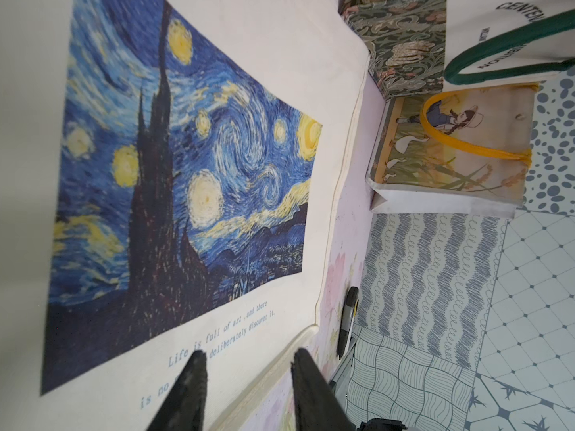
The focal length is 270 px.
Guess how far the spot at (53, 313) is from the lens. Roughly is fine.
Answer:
Approx. 8 cm.
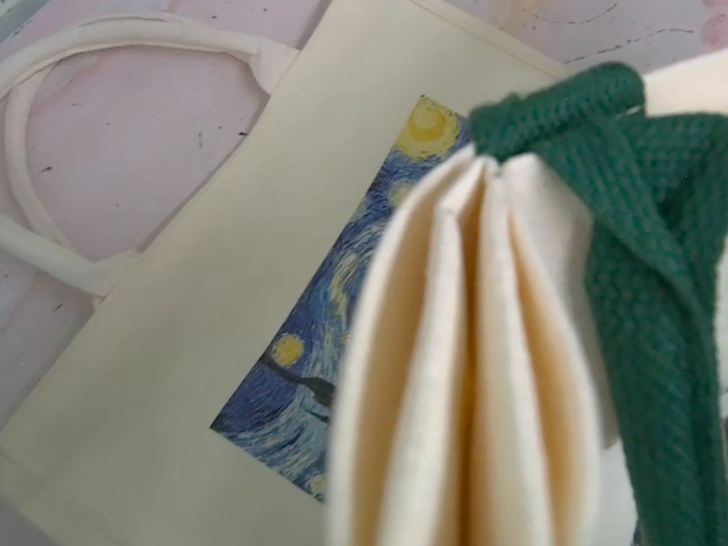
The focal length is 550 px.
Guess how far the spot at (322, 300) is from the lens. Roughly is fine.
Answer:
Approx. 35 cm.
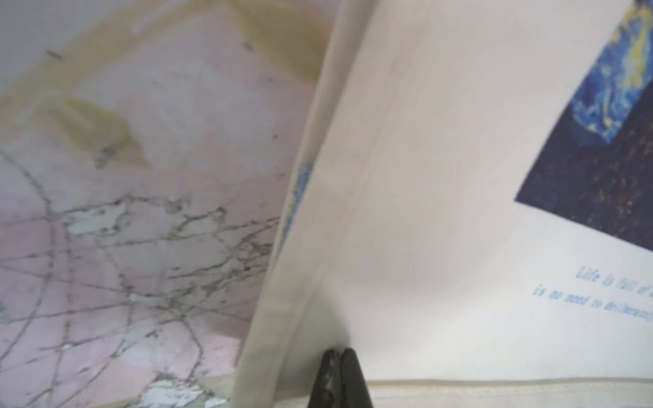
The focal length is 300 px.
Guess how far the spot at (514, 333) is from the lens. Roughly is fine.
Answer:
Approx. 12 cm.
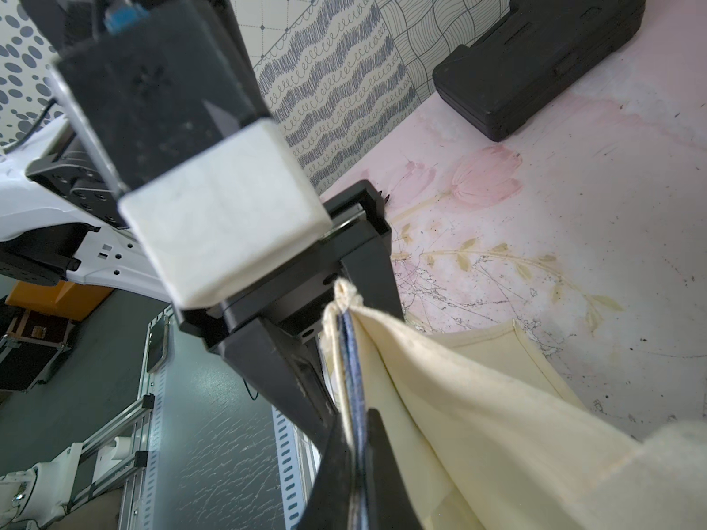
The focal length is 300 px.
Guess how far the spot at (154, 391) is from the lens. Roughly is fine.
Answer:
Approx. 76 cm.
